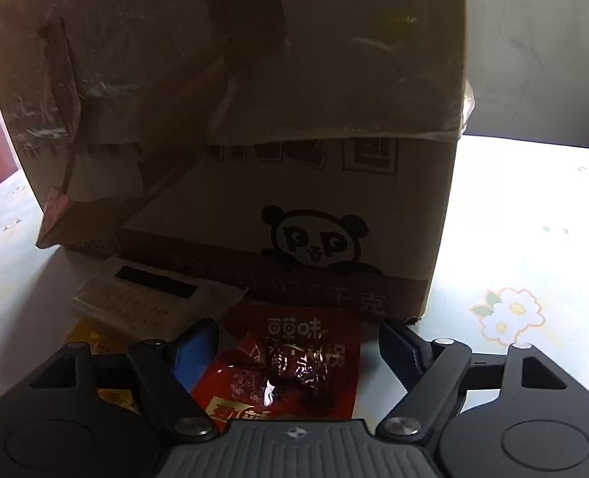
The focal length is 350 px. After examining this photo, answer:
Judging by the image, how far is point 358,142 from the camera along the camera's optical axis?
0.119 metres

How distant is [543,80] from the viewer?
45.18 inches

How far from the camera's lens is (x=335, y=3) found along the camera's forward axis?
8.9cm

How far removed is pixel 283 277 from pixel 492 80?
4.915ft

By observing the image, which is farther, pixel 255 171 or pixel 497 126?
pixel 497 126

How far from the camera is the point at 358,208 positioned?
0.136 m

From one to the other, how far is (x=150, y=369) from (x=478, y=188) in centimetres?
27.9

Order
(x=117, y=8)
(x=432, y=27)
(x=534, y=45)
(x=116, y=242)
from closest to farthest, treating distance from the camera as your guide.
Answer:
1. (x=432, y=27)
2. (x=117, y=8)
3. (x=116, y=242)
4. (x=534, y=45)

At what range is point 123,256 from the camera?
222 millimetres

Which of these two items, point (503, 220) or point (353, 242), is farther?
point (503, 220)

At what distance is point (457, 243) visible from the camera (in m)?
0.217

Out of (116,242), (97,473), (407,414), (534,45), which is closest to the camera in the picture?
(97,473)

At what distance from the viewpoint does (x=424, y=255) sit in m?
0.139

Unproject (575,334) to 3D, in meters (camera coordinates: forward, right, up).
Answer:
(0.145, 0.155, -0.053)

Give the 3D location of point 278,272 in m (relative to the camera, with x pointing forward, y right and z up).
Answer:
(0.175, -0.008, -0.017)

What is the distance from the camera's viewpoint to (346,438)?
0.178 feet

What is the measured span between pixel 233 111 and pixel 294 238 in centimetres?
6.2

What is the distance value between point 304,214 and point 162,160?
0.065 metres

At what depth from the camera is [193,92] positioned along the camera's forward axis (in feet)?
0.403

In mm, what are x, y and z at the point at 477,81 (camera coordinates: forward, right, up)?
(1233, 760, 655)

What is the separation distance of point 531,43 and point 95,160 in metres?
1.607

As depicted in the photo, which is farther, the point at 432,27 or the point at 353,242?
the point at 353,242

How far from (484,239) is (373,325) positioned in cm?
10.8
